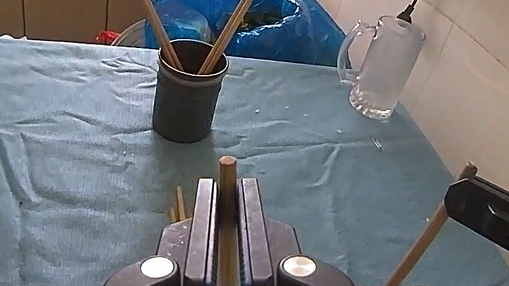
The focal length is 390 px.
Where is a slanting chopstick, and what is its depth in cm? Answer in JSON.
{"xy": [145, 2], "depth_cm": 40.9}
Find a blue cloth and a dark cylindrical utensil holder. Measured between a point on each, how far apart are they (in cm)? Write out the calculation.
Blue cloth: pixel (47, 182), depth ≈ 36.7 cm
Dark cylindrical utensil holder: pixel (184, 96), depth ≈ 42.5 cm
Gap in the image plane ≈ 16.6 cm
Depth gap = 42.5 − 36.7 = 5.8 cm
Total distance = √(gap in the image plane² + depth gap²) = √(16.6² + 5.8²) = 17.6 cm
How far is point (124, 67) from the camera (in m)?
0.569
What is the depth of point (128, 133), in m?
0.458
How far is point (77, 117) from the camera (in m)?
0.458
